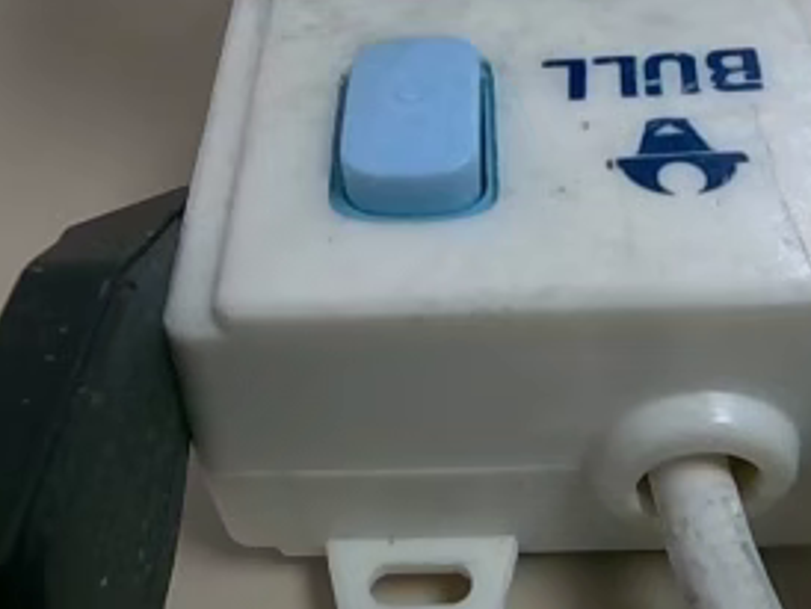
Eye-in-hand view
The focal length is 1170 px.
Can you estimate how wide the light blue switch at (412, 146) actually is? 1.1 centimeters.
